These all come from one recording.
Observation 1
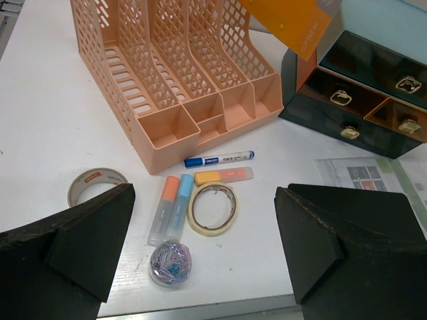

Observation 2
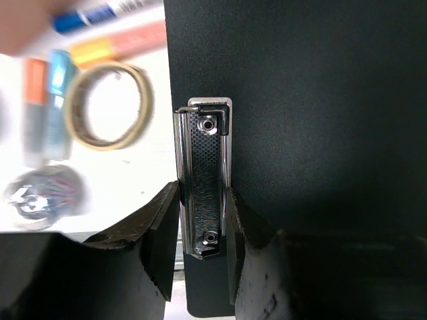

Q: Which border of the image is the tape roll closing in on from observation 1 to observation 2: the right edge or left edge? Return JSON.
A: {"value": "left edge"}
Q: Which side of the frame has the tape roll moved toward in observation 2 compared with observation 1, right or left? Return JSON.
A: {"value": "left"}
